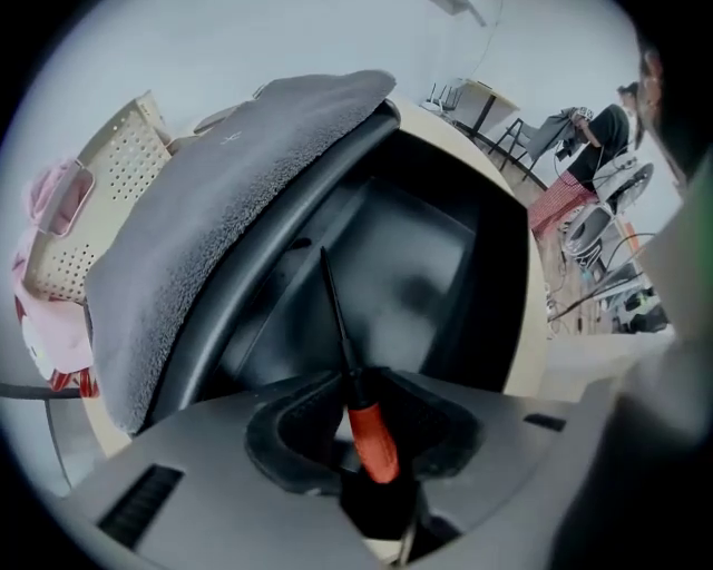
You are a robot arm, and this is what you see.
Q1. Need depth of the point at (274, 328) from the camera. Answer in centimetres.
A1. ~10.4 cm.

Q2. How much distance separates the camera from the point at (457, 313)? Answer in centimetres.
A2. ~12.3 cm.

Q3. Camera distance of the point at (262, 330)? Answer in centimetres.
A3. ~10.3 cm.

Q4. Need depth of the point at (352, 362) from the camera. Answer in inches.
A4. ~4.1 in.

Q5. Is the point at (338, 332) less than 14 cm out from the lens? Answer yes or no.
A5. Yes.

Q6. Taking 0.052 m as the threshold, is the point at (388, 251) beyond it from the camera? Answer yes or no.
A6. Yes.

